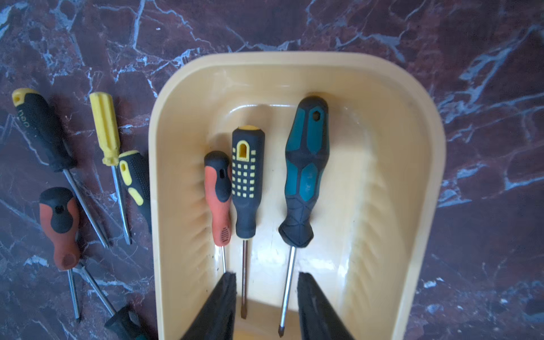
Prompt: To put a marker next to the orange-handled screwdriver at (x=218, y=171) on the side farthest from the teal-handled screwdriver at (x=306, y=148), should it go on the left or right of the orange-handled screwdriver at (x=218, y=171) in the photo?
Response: left

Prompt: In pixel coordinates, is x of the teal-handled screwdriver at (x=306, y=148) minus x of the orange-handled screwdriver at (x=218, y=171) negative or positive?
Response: positive

